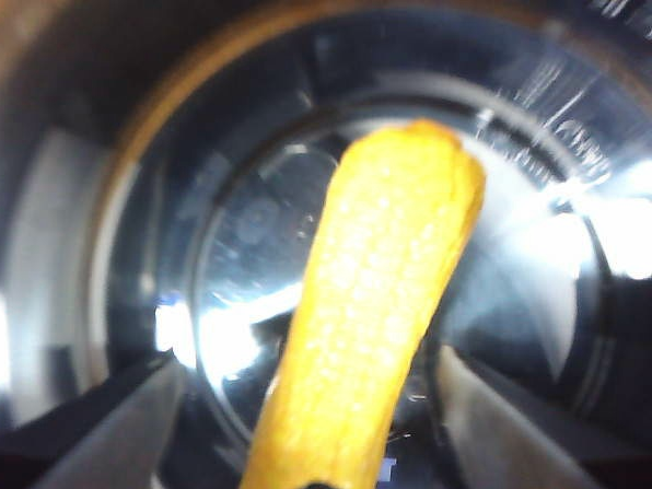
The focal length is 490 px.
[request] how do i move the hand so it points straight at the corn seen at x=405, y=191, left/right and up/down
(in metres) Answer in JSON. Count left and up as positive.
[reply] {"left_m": -0.020, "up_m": 0.048}
